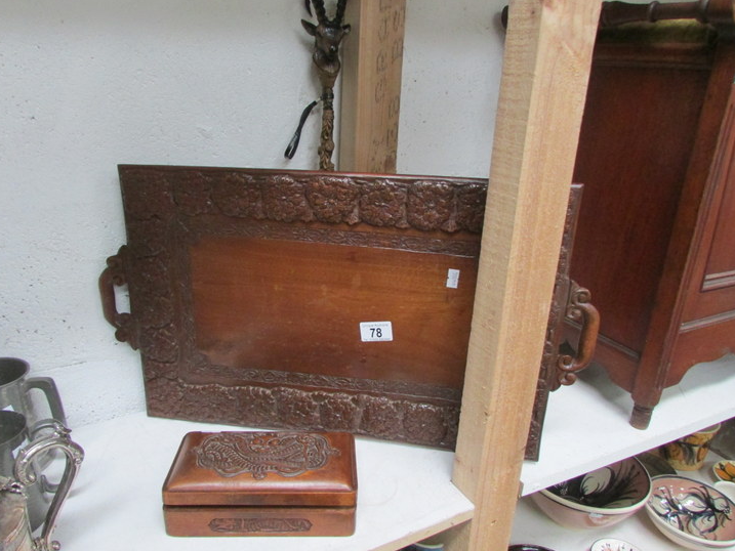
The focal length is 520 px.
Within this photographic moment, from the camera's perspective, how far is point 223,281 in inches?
23.8

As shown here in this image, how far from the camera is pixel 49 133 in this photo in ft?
1.83

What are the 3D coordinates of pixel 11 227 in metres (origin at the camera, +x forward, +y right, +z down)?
(0.57, -0.40, -0.05)

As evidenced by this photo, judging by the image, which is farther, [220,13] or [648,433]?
[648,433]

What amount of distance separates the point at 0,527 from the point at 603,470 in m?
0.95

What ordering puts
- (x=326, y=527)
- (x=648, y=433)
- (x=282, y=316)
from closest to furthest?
(x=326, y=527) → (x=282, y=316) → (x=648, y=433)

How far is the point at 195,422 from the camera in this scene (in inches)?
26.0

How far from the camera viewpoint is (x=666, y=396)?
0.82 metres

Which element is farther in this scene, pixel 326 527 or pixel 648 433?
pixel 648 433

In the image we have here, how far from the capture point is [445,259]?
0.56 meters

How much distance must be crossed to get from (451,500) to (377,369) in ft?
0.53

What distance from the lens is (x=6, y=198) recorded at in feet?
1.82

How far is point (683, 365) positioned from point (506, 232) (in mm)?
432

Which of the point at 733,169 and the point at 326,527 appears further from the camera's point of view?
the point at 733,169

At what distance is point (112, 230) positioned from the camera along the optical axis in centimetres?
62

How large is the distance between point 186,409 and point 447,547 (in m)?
0.37

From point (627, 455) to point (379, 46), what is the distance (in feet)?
2.03

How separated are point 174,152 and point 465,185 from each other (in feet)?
1.17

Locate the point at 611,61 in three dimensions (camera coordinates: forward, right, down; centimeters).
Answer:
(70, 32, -28)

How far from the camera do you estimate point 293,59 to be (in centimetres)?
65

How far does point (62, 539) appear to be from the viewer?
0.49 meters

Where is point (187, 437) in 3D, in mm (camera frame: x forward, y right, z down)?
(564, -198, 178)

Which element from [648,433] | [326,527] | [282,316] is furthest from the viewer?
[648,433]
